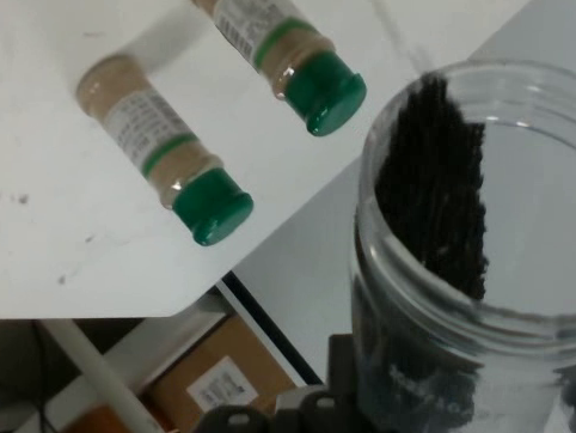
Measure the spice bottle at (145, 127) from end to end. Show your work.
Real size ≈ 10.5 cm
Endpoints: (93, 67), (232, 229)
Apparent size = √((232 - 93)² + (229 - 67)²) = 213 px
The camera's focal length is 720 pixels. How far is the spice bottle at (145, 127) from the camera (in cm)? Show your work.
Distance from the camera = focal length · real size / apparent size = 720 · 10.5 / 213 = 35.5 cm
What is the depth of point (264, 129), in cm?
56.1
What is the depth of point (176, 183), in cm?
35.5
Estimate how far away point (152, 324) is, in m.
1.213
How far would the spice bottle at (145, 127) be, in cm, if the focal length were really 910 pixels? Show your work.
Distance from the camera = focal length · real size / apparent size = 910 · 10.5 / 213 = 44.9 cm
